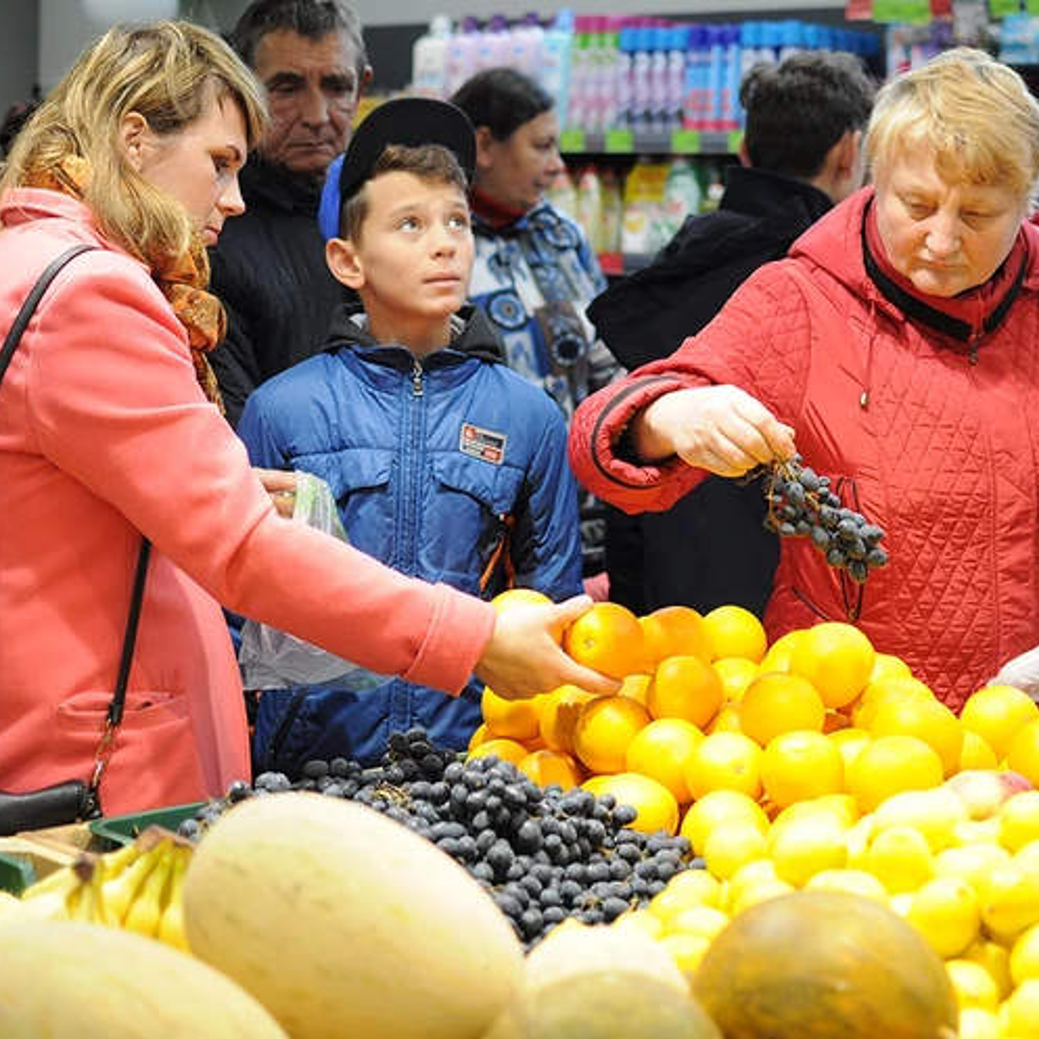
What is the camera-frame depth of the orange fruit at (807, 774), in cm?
192.1
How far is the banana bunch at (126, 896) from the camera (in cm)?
132.9
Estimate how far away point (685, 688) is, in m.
2.11
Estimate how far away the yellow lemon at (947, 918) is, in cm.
145.3
